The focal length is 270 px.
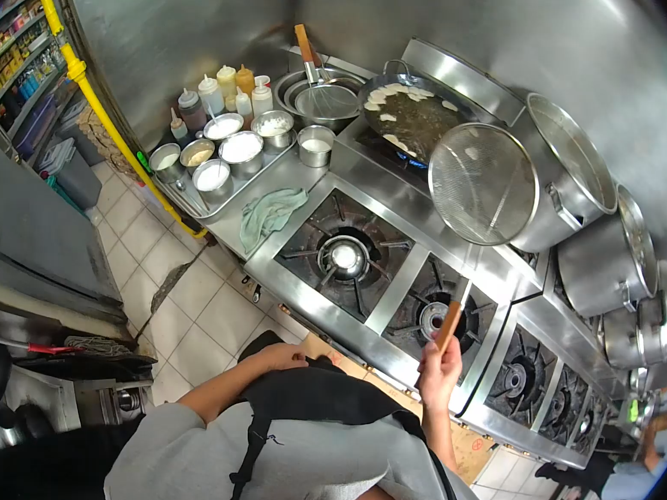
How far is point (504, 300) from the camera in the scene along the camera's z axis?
0.74m

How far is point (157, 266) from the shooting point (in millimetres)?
1357

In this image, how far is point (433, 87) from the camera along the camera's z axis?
701 millimetres

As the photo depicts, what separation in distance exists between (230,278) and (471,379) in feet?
4.14

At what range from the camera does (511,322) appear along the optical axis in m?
0.71

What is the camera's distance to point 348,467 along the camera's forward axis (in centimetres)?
18.3

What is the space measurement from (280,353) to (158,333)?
1.17 meters

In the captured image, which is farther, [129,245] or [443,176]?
[129,245]

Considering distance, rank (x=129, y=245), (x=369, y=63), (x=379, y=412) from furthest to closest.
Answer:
1. (x=129, y=245)
2. (x=369, y=63)
3. (x=379, y=412)

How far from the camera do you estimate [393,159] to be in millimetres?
693

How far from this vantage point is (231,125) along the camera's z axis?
0.76 m

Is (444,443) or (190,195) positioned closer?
(444,443)

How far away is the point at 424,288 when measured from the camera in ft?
2.42

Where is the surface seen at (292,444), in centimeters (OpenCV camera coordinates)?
(-3.8, 18.6, 20.1)

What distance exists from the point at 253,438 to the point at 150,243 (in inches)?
64.26

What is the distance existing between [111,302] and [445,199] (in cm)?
171.1

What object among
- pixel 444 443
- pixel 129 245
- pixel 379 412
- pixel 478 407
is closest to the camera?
pixel 379 412

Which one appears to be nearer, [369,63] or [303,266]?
[303,266]

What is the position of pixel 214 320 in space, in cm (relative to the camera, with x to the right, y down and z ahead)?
(-64.8, 38.7, 131.0)

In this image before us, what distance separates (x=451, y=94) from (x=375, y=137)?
33.7cm

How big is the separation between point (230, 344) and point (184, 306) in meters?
0.36

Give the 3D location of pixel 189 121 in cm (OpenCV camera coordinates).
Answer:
(-46.7, -42.0, 69.6)

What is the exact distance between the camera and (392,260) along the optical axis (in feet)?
2.47
